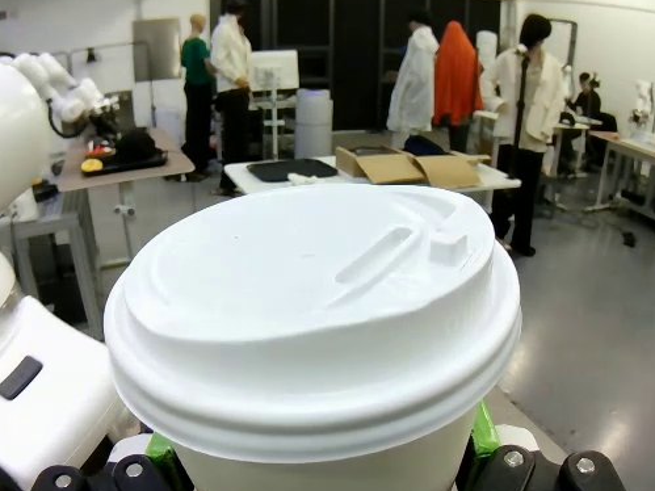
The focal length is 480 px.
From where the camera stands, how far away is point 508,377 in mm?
2209

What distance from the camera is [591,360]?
7.572ft

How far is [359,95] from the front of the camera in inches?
275.09

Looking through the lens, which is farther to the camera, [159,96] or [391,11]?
[391,11]

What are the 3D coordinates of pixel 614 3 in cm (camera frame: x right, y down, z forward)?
(389.9, -328.5, 506.1)

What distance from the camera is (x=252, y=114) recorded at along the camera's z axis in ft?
15.970

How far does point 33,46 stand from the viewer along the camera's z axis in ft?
15.662

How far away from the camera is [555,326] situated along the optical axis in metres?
2.621

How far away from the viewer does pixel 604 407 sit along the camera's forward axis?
1973 millimetres

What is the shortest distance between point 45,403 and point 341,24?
7.131 metres

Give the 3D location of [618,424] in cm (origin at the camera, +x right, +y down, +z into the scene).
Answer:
(138.3, 82.1, 185.5)

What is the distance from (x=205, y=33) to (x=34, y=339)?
506.0 centimetres

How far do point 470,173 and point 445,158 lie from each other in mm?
121

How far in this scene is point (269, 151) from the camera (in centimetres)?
513.1

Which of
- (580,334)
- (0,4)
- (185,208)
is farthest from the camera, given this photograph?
(0,4)

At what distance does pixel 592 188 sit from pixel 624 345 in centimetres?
347.2

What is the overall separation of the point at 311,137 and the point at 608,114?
4.097 metres

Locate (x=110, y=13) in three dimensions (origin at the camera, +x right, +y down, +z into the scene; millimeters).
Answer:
(-2674, -2947, 5119)

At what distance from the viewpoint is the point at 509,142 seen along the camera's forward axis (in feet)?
10.020

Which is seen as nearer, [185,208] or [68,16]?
[185,208]

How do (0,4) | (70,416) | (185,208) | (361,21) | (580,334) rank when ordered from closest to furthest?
1. (70,416)
2. (580,334)
3. (185,208)
4. (0,4)
5. (361,21)

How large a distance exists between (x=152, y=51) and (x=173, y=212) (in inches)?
119.81

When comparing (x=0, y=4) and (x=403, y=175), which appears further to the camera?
(x=0, y=4)
